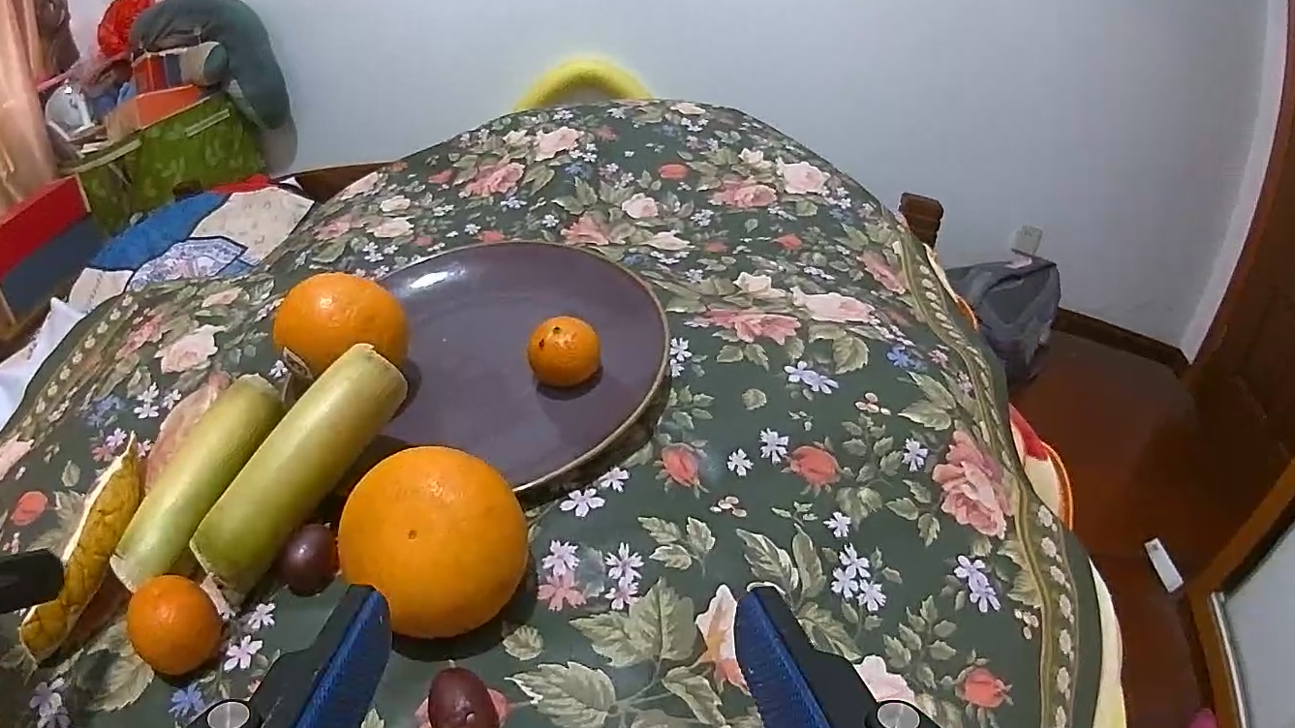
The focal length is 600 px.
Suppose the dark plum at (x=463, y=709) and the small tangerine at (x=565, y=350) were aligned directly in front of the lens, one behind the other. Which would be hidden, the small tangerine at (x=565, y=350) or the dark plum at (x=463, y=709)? The small tangerine.
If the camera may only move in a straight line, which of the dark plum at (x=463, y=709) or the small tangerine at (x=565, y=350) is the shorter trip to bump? The dark plum.
